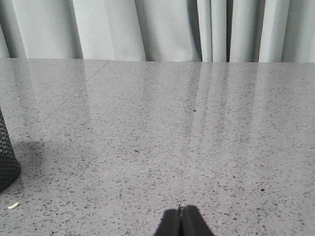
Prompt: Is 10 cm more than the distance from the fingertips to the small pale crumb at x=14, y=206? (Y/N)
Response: N

